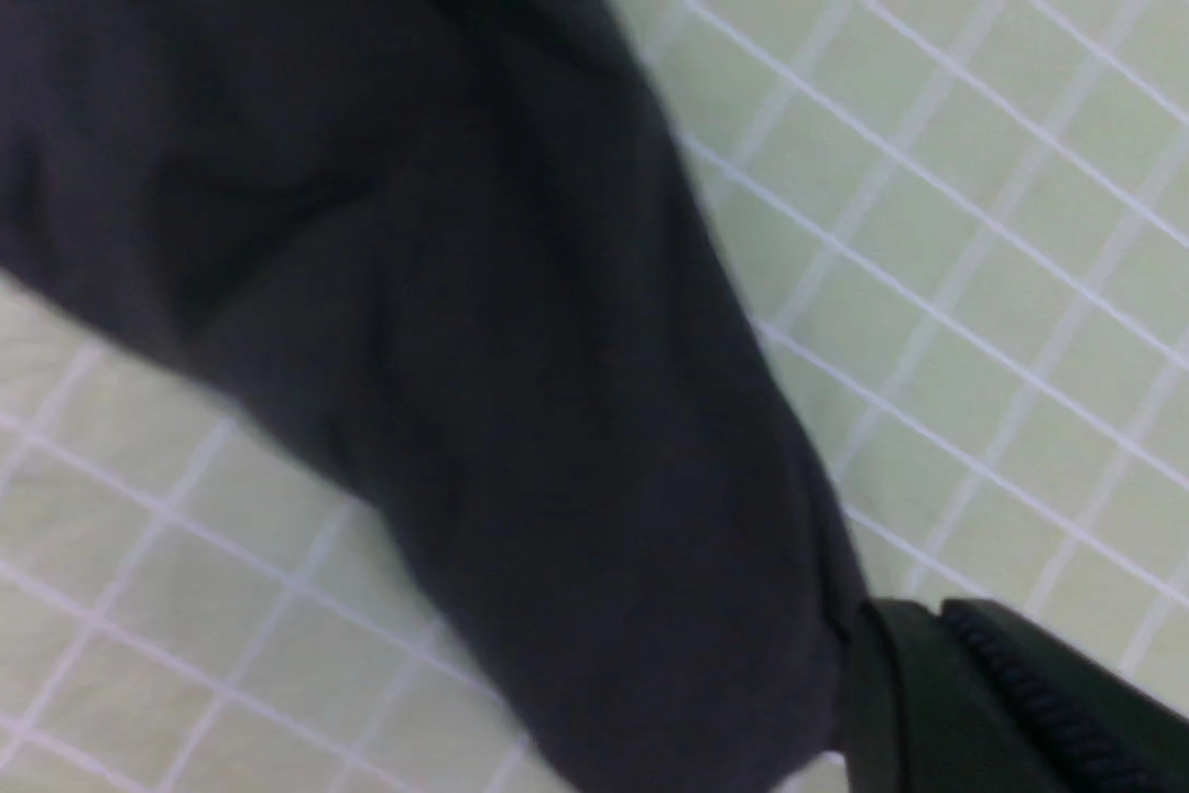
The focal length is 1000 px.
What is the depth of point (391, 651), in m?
0.333
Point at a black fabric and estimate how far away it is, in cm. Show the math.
Position in the image: (345, 196)
Edge pixels: (279, 438), (625, 46)
Size in pixels = √((625 - 279)² + (438 - 46)²) = 523 px
Real size ≈ 16.2 cm
Depth = focal length · real size / size in pixels = 1000 · 16.2 / 523 = 31.0 cm
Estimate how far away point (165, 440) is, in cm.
31.9
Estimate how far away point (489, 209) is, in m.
0.316
